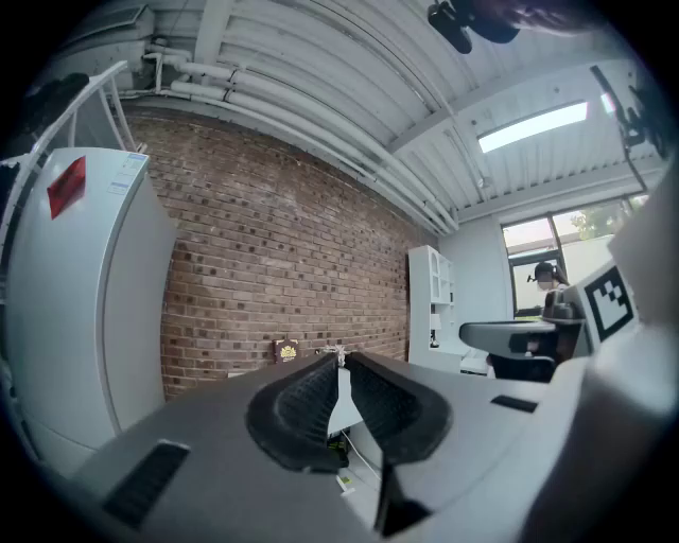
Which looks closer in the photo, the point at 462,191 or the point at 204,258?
the point at 204,258

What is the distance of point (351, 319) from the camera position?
128.4 cm

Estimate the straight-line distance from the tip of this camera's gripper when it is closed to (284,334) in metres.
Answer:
0.992

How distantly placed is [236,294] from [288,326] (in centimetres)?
37.9

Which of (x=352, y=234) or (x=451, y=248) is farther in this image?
(x=451, y=248)

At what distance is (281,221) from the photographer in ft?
3.445

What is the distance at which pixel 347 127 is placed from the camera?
100.3 cm

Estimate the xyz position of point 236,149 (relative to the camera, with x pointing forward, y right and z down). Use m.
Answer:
(0.879, -0.797, -0.911)

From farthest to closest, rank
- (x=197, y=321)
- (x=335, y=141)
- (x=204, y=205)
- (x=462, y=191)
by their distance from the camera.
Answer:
(x=462, y=191) → (x=335, y=141) → (x=204, y=205) → (x=197, y=321)

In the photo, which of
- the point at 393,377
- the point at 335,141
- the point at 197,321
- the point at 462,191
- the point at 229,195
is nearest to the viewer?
the point at 393,377

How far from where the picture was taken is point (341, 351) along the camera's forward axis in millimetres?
957

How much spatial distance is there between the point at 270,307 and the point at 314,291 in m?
0.331

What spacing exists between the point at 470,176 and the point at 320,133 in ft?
6.744

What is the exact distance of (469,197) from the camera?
206.4cm

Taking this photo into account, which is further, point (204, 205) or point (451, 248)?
point (451, 248)

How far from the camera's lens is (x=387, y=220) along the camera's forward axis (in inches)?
71.20

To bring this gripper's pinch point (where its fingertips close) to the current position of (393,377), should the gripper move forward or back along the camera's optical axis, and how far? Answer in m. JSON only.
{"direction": "back", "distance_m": 0.037}

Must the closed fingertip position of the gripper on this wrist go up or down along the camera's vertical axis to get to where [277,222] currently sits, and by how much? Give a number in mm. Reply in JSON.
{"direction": "up", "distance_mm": 392}

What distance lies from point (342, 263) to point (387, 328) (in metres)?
0.826

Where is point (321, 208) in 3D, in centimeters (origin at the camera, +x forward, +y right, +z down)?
(127.1, -17.7, -52.4)

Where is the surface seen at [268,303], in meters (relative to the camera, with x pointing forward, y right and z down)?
(0.926, -0.461, 0.205)

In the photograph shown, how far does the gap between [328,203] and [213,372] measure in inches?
57.85

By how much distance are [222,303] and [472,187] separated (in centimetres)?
318.8

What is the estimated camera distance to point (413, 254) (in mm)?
1803

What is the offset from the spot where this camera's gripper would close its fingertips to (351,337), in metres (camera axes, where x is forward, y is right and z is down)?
(1.149, 0.063, 0.502)

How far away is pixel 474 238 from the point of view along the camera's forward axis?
7.115 feet

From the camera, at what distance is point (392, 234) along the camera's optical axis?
180.9 centimetres
